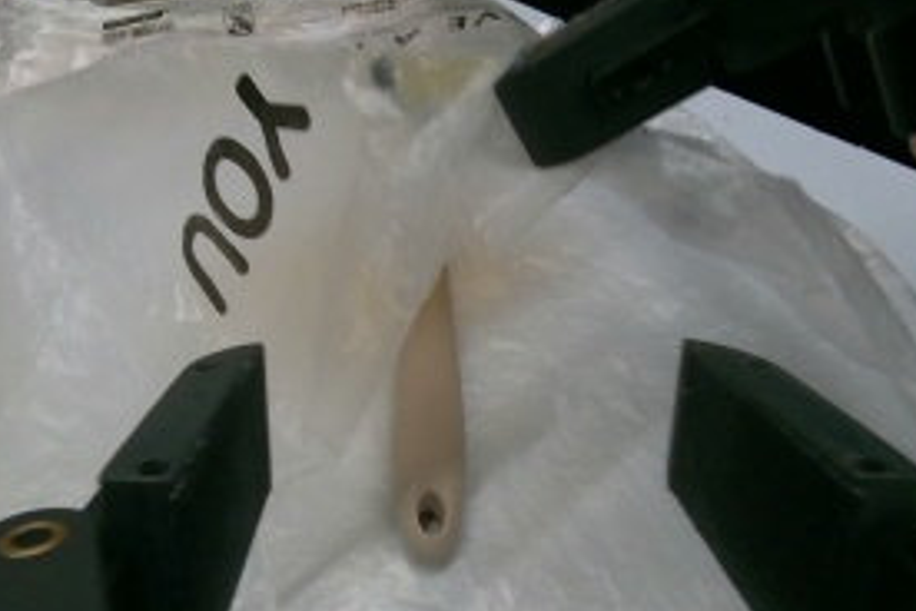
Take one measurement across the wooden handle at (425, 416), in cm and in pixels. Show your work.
Real size ≈ 2.2 cm
Opposite edges: (393, 416), (462, 416)
Apparent size = 462 − 393 = 69 px
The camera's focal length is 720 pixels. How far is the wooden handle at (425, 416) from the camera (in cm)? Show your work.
Distance = focal length × real size ÷ apparent size = 720 × 2.2 ÷ 69 = 23.0 cm
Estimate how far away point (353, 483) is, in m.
0.221
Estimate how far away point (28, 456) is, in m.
0.220
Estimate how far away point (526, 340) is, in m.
0.268
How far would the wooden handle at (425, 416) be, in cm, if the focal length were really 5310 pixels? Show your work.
Distance = focal length × real size ÷ apparent size = 5310 × 2.2 ÷ 69 = 169.3 cm
